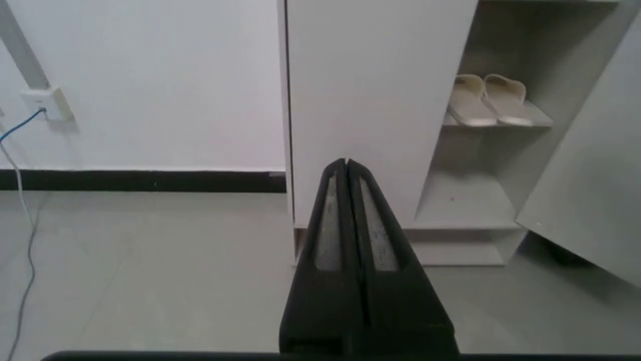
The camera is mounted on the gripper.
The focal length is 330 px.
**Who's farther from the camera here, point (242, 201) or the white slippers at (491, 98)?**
point (242, 201)

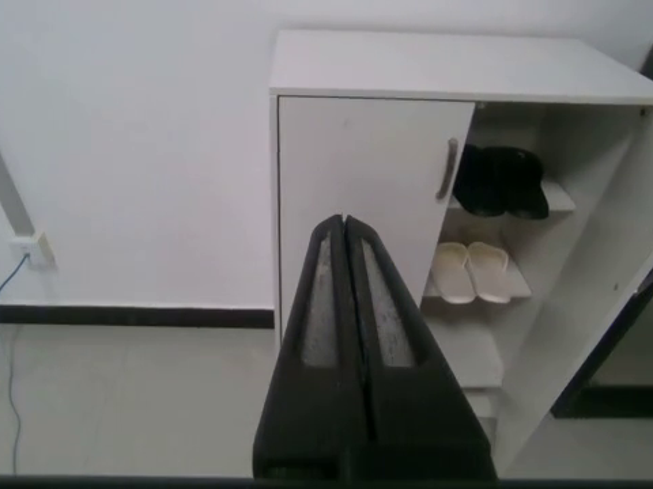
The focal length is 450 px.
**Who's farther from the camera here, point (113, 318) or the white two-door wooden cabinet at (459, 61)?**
point (113, 318)

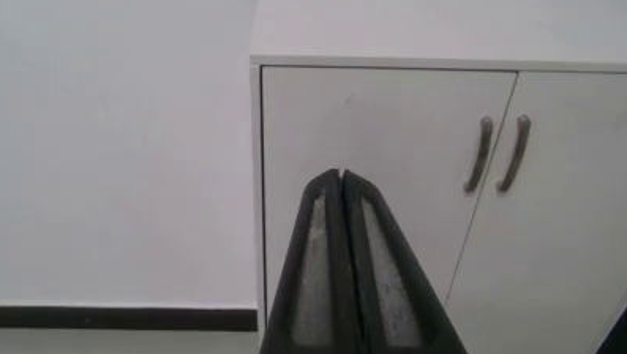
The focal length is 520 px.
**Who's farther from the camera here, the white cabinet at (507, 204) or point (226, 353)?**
point (226, 353)

